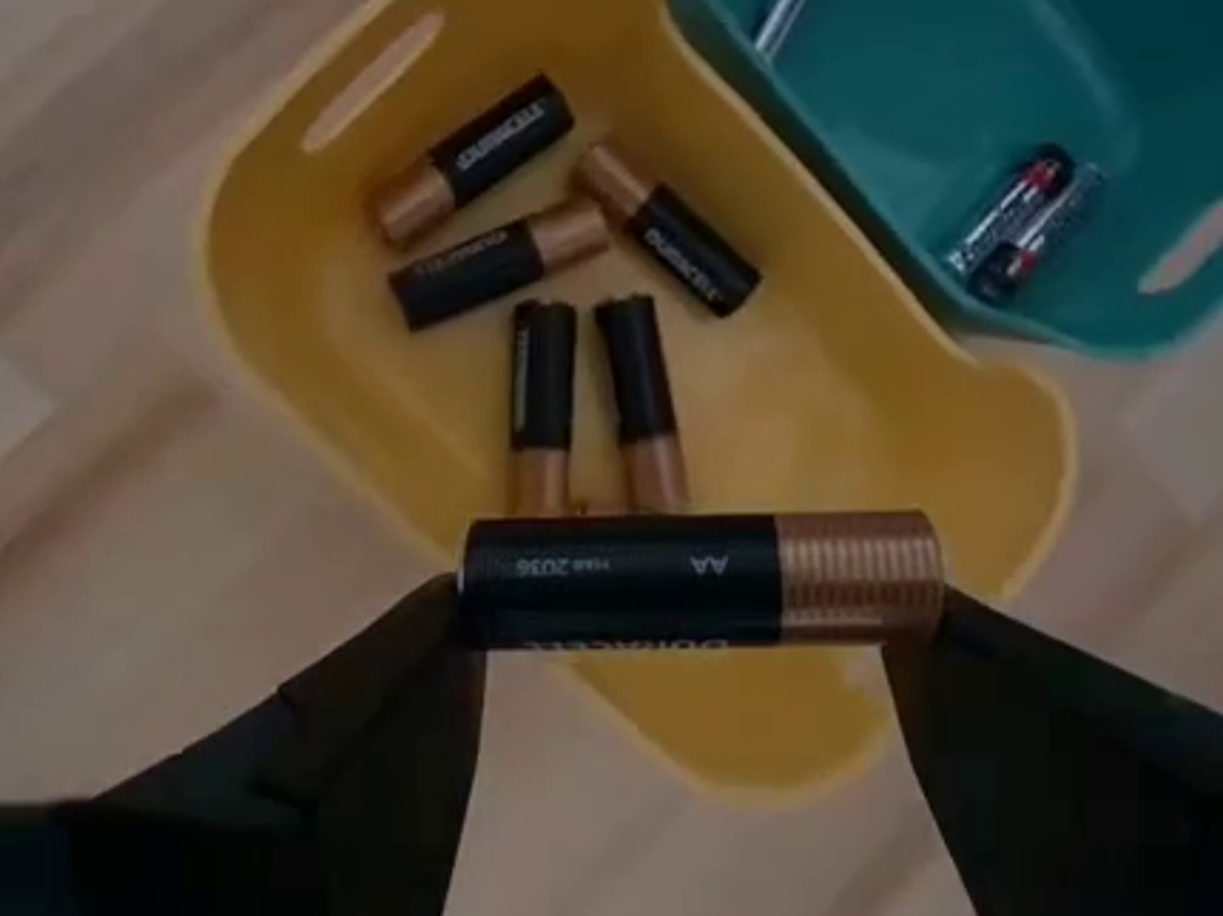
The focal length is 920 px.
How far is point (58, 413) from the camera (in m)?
0.193
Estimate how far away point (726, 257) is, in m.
0.208
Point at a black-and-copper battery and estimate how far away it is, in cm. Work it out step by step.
Location: (652, 578)
Endpoints: (459, 584), (945, 578)
Span in pixels = √((945 - 459)² + (584 - 578)²) = 486 px
Physical span ≈ 4.9 cm
Distance from the camera = focal length × physical span / span in pixels = 920 × 4.9 / 486 = 9.3 cm
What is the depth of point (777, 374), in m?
0.223
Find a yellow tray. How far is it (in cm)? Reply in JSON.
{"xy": [840, 408], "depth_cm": 22.6}
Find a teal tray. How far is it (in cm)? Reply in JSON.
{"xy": [1176, 52], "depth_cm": 22.0}
